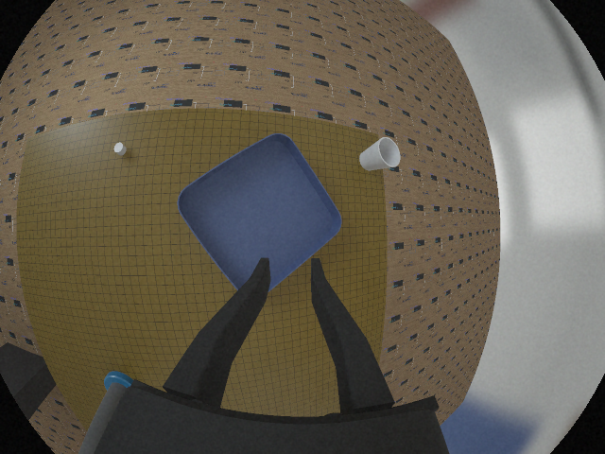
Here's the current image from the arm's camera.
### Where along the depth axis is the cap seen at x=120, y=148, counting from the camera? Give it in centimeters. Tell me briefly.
The camera is 25.2 cm from the cap seen at x=120, y=148.

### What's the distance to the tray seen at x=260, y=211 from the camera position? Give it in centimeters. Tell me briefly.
Somewhere near 36.8 cm.

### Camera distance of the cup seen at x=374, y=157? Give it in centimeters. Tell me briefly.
Roughly 40.3 cm.

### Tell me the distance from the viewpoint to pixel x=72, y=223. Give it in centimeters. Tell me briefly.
Maybe 22.2 cm.

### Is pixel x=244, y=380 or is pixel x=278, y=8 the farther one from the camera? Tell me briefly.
The farther one is pixel x=278, y=8.

